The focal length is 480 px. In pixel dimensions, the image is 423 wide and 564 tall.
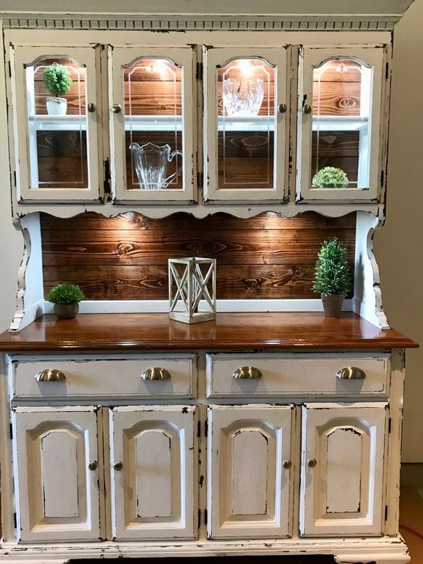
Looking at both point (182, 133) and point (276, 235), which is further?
point (276, 235)

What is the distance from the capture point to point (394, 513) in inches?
70.3

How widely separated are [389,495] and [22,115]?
6.41ft

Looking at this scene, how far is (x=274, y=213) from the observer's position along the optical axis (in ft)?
7.08

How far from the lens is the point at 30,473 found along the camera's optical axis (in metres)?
1.71

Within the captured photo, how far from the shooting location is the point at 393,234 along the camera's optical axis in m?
2.28

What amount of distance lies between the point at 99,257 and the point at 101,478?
938mm

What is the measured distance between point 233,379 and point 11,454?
2.78 feet

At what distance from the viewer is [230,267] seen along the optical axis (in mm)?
2184

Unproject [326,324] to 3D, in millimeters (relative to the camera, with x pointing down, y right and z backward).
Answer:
(170, 464, -1933)

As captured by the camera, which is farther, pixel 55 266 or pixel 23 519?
pixel 55 266

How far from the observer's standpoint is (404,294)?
7.58 feet

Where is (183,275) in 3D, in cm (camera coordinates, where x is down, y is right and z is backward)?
(-3, -11, -193)

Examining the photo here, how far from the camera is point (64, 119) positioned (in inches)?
70.6

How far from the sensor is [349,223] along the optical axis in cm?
219

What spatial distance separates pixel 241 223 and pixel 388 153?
2.44 feet

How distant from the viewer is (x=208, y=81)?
1.77 m

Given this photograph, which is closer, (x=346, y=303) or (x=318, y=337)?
(x=318, y=337)

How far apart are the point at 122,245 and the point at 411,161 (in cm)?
139

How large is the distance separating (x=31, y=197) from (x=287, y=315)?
117cm

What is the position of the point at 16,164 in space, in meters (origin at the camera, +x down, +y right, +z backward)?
(-0.44, -0.74, -1.78)
